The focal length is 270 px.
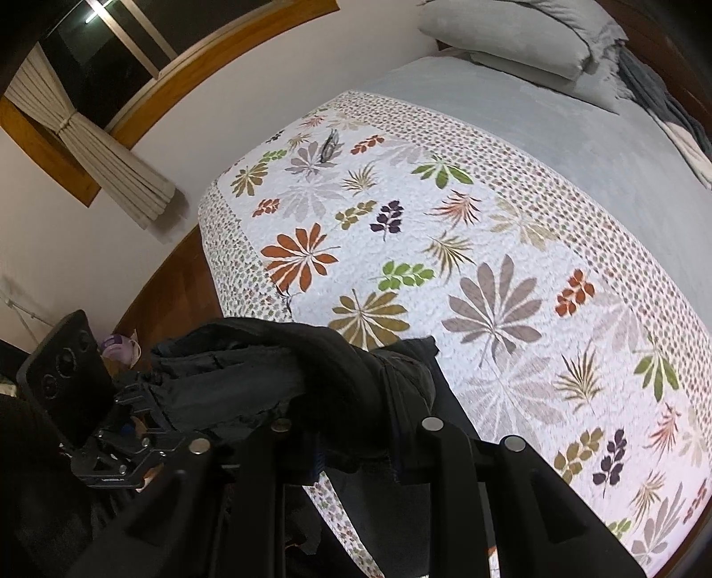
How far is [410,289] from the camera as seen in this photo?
1.535 ft

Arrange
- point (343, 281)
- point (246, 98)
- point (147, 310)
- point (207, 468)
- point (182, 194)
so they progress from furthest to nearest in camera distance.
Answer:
point (147, 310) → point (182, 194) → point (246, 98) → point (343, 281) → point (207, 468)

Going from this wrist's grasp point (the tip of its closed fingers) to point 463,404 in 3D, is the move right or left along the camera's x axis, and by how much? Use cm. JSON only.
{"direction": "right", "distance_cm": 15.5}

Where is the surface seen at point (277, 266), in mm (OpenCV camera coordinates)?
(-167, -78, 568)

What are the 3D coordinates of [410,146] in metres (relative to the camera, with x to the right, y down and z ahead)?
(0.140, -0.400, 0.610)

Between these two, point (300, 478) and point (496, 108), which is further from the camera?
point (496, 108)

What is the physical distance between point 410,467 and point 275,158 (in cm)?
88.0

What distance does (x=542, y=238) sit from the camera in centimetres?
42.2

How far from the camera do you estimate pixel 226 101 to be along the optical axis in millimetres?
981

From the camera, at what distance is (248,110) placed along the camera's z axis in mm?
1090

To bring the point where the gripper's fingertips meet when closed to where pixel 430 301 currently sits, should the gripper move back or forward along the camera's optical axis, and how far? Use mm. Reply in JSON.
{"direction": "forward", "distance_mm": 322}

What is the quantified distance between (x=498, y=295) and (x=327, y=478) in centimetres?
41.6

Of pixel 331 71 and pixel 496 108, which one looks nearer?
pixel 496 108

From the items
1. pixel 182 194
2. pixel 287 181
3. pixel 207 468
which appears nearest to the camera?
pixel 207 468

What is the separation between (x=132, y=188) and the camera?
883 mm

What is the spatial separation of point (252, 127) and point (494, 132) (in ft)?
3.998

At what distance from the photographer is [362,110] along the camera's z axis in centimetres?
73.6

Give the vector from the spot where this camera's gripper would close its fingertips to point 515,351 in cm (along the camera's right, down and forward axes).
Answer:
(24.8, 3.8, 24.0)

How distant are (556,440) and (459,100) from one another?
2.976 feet

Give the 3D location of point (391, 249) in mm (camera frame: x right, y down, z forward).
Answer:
(68, -103, 511)

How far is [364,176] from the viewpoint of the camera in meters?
0.610

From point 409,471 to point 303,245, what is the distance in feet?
1.792

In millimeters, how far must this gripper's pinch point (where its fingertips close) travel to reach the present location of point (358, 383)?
17

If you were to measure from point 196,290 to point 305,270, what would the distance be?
1.201m

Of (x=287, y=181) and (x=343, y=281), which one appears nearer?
(x=343, y=281)

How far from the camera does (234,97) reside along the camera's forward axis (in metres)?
0.989

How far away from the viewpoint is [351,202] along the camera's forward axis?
587 mm
